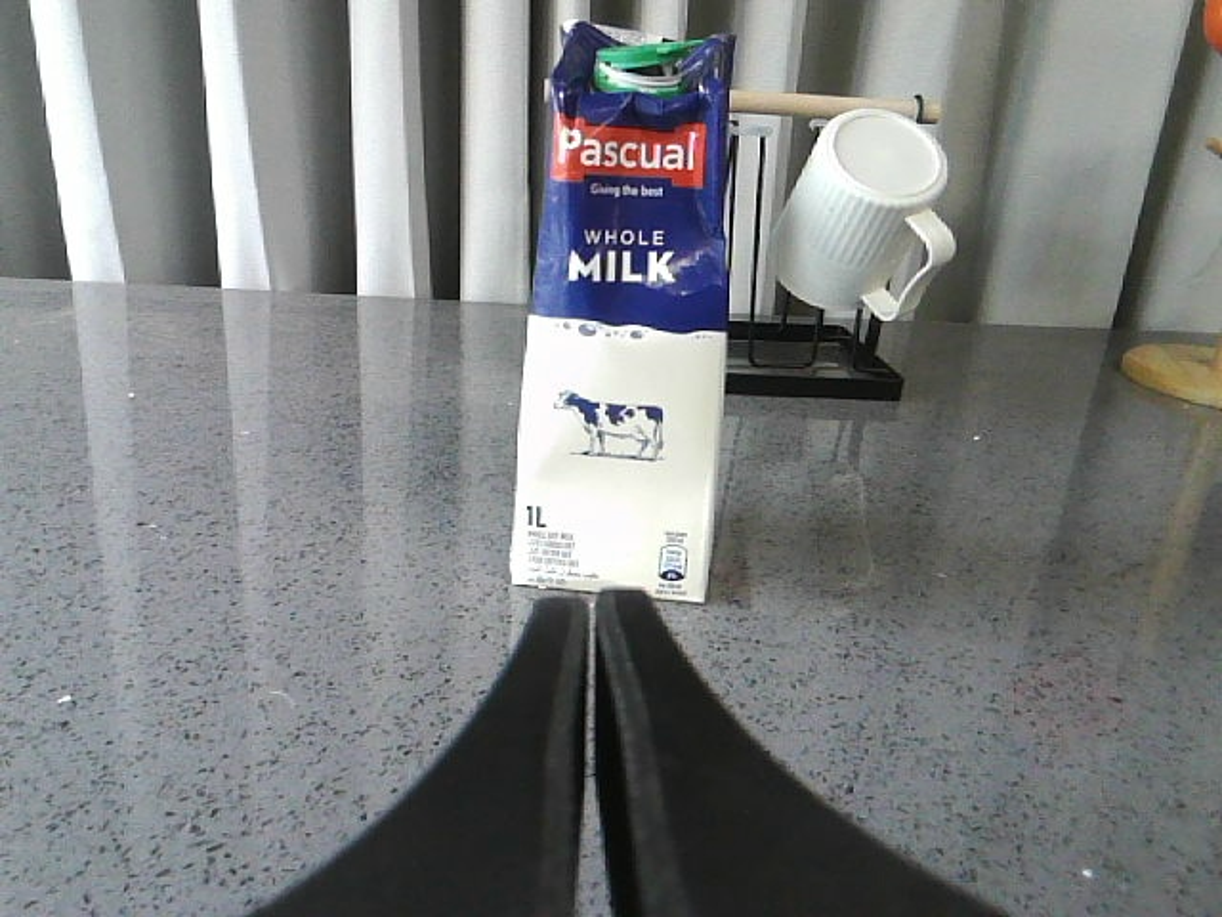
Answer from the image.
1. What would you say the width of the cup is (inches)?
3.8 inches
2. How far away from the viewer does the cup sit (inches)?
20.7 inches
